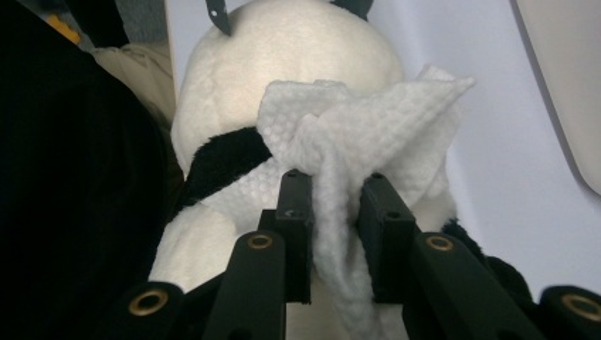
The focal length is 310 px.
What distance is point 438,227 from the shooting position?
118 millimetres

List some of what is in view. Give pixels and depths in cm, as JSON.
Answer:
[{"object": "plush", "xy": [284, 48], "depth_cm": 15.4}, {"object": "crumpled white wipe", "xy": [355, 121], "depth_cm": 9.6}]

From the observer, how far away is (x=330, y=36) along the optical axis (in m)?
0.153

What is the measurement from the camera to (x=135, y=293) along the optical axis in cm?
5.6

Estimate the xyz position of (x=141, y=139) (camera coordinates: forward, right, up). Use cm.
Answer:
(32.0, -16.6, 3.2)

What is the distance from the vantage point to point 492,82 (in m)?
0.258

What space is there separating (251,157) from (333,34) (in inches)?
3.01

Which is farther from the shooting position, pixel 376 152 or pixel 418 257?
pixel 376 152

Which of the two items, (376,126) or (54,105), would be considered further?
(54,105)

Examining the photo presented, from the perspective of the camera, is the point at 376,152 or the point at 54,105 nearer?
the point at 376,152

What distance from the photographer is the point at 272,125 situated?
0.108 meters

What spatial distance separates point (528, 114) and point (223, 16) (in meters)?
0.246

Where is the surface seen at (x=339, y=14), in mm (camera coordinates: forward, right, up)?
(161, 21, 82)

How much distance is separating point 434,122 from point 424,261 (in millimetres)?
53

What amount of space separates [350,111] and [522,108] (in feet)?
0.751

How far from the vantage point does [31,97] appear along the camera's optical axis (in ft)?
0.826

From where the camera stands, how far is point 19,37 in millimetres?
260

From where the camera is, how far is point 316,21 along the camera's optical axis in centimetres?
15.6
